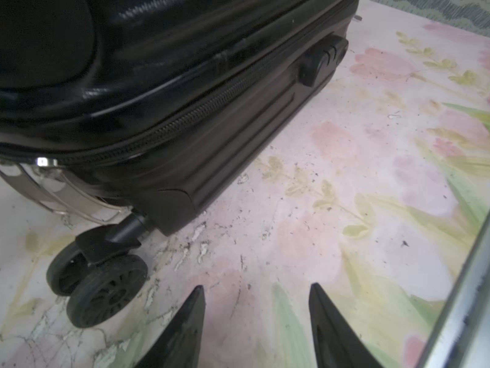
Is the wheel located at (113, 281) left or right of the gripper, and by how much? Answer: Left 104 millimeters
What's the forward offset of the wheel located at (113, 281) from the fingertips along the tool axis? Answer: Roughly 38 millimeters
